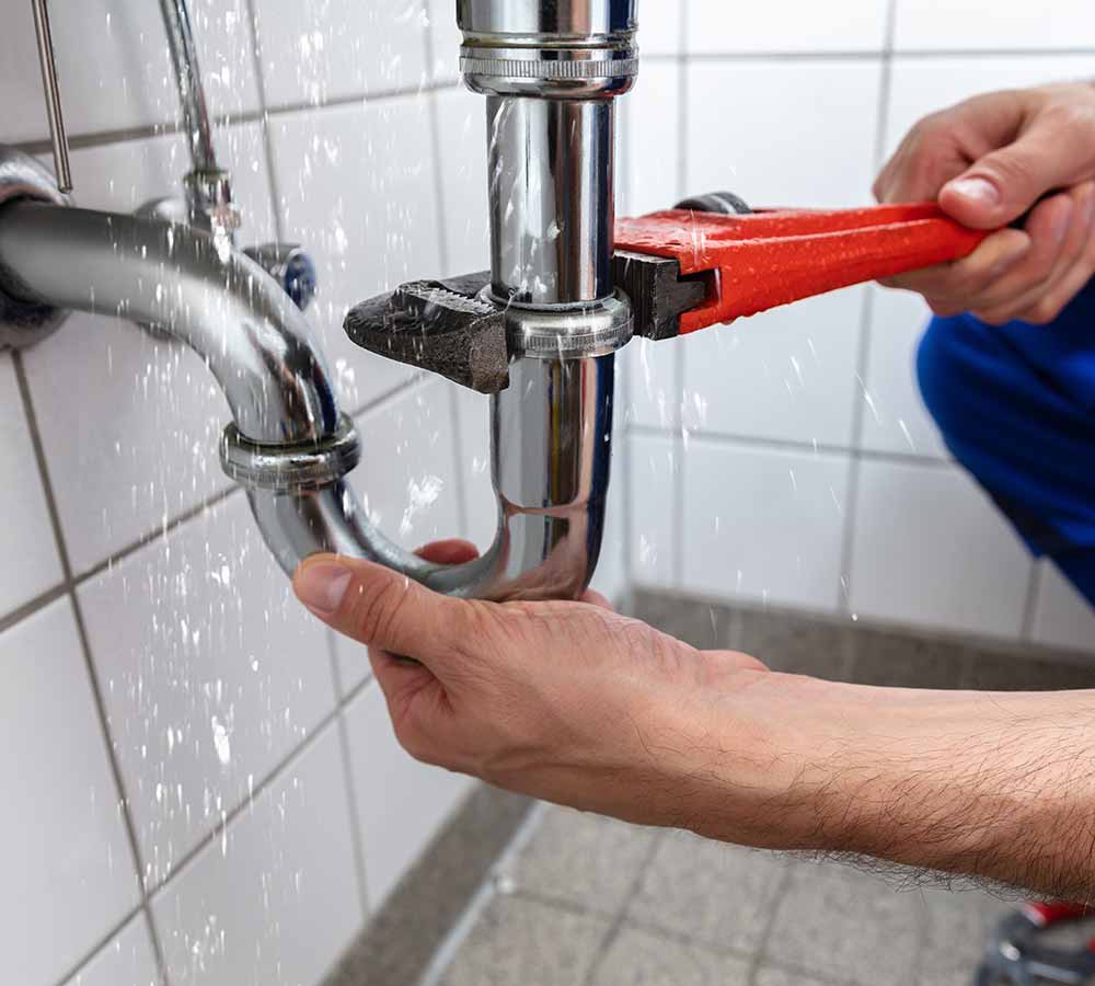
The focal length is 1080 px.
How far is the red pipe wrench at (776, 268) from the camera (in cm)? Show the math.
Edges: (634, 329), (983, 233)
Actual size parallel to the image plane ≈ 12.3 cm
Size in pixels = √((983 - 634)² + (329 - 233)²) = 362 px
Distance = focal length · actual size / size in pixels = 1080 · 12.3 / 362 = 36.7 cm
